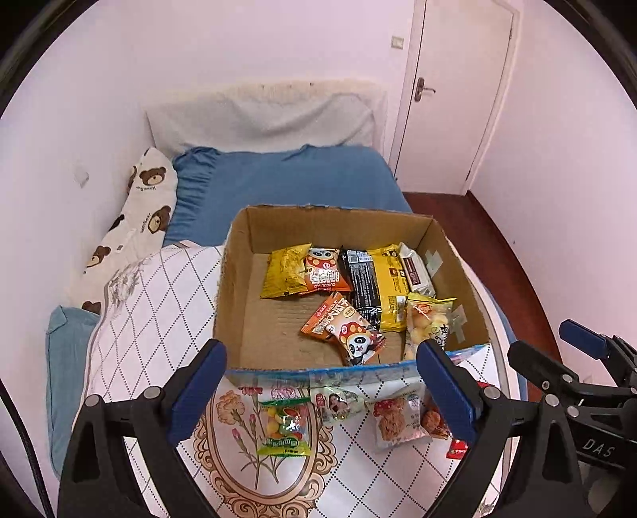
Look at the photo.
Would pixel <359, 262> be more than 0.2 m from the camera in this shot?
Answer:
Yes
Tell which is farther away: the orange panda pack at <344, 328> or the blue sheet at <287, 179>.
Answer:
The farther one is the blue sheet.
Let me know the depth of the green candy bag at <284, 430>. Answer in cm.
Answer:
Estimated at 26.6 cm.
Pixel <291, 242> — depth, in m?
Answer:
That's 0.406 m.
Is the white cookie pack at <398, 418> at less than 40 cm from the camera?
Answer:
Yes
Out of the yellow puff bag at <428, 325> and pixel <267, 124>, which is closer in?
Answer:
The yellow puff bag at <428, 325> sits closer.
